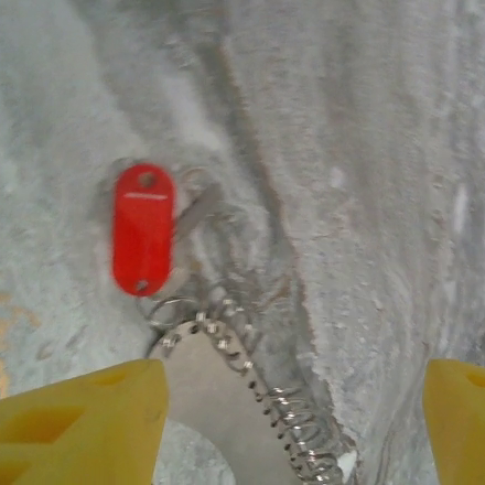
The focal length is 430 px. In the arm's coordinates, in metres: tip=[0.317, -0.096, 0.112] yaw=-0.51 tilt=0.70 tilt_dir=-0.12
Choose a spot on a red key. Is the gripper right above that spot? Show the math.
Red key: pixel (144, 190)
Where the gripper would land: (150, 279)
Error right in the picture ≈ 0.001 m
Error up in the picture ≈ 0.033 m
Picture right, in the arm's axes = (cos(yaw), sin(yaw)) = (cos(-0.51), sin(-0.51)) = (0.873, -0.488)
Picture up, in the arm's axes = (-sin(yaw), cos(yaw)) = (0.488, 0.873)
Move = error right × picture right + error up × picture up = 0.001 × (0.873, -0.488) + 0.033 × (0.488, 0.873) = (0.017, 0.028) m
Goal = tip + move = (0.317, -0.096) + (0.017, 0.028) = (0.334, -0.068) m
Length of the move = √(0.017² + 0.028²) = 0.033 m
Lined up (within 0.02 m)? 0.033 ≥ 0.02, so no
